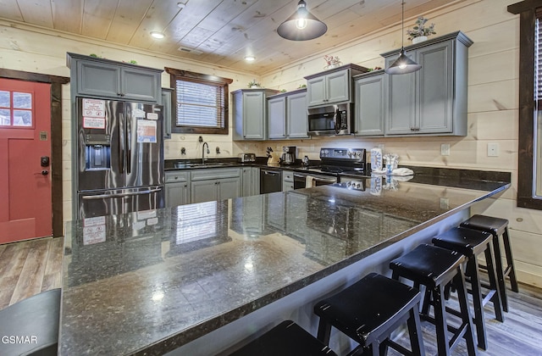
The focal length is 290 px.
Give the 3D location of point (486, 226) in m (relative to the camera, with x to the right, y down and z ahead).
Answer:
(1.60, 0.36, 2.14)

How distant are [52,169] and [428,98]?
14.6ft

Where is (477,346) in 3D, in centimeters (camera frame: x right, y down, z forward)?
(125, 102, 176)

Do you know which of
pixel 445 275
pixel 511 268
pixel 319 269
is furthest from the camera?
pixel 511 268

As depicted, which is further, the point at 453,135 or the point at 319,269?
the point at 453,135

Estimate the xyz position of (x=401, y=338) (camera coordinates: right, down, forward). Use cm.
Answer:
(83, 101, 183)

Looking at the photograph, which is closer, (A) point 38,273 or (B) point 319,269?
(B) point 319,269

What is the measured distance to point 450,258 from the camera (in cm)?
154

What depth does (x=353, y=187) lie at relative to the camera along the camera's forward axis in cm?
214

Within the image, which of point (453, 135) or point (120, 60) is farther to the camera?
point (120, 60)

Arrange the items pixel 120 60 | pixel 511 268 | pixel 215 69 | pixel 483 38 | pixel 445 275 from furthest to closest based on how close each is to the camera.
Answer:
pixel 215 69
pixel 120 60
pixel 483 38
pixel 511 268
pixel 445 275

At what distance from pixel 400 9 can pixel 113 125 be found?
3.41 m

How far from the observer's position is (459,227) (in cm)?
215

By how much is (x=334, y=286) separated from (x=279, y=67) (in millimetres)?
4585

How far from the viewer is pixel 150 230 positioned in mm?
1100

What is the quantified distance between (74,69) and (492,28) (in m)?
4.36

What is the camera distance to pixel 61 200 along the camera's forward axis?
148 inches

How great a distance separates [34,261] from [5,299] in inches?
34.4

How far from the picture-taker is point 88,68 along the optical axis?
3.37 meters

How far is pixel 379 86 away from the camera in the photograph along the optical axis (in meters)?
3.32

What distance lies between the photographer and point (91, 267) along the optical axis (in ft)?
2.56

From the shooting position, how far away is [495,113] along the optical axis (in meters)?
2.70

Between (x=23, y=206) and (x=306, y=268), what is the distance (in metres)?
4.21
